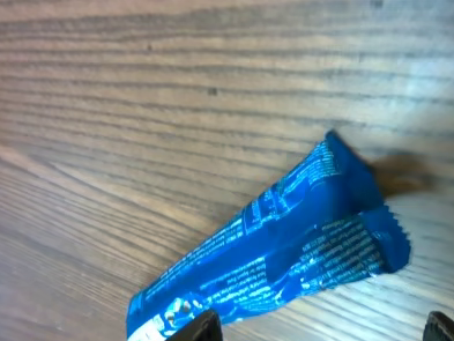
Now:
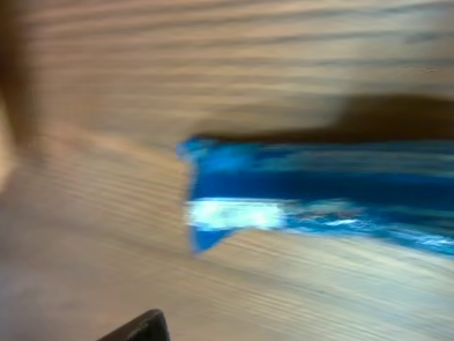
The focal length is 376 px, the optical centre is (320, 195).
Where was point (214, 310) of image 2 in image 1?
[99, 311]
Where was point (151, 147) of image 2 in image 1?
[41, 161]
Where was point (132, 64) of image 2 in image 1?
[22, 91]
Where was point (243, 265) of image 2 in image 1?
[116, 271]
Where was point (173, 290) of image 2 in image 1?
[68, 290]
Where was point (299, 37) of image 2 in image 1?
[134, 82]
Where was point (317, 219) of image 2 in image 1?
moved
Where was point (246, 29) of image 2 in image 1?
[98, 72]
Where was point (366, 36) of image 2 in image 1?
[178, 86]
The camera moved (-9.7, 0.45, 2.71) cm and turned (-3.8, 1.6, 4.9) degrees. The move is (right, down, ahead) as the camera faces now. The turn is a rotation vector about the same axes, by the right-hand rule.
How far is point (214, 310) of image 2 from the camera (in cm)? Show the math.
In image 1: (99, 311)
Lens distortion: small
Without the rotation = (99, 311) rotated by (3.8, -1.6, -4.9) degrees = (99, 305)
Parallax in x = 99 − 214 = -115 px
Pixels from centre = 99 − 320 = -221 px
Depth = (focal length × move right − pixels from centre × move ahead) / parallax = (376 × (-9.7) − (-221) × 2.71) / (-115) = (-3647.2 − (-598.91)) / (-115) = -3048.29 / (-115) = 26.5 cm
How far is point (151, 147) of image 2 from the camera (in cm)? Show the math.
In image 1: (41, 161)
Lens distortion: small
Without the rotation = (41, 161) rotated by (3.8, -1.6, -4.9) degrees = (20, 160)
Parallax in x = 20 − 151 = -131 px
Pixels from centre = 20 − 320 = -300 px
Depth = (focal length × move right − pixels from centre × move ahead) / parallax = (376 × (-9.7) − (-300) × 2.71) / (-131) = (-3647.2 − (-813)) / (-131) = -2834.2 / (-131) = 21.6 cm
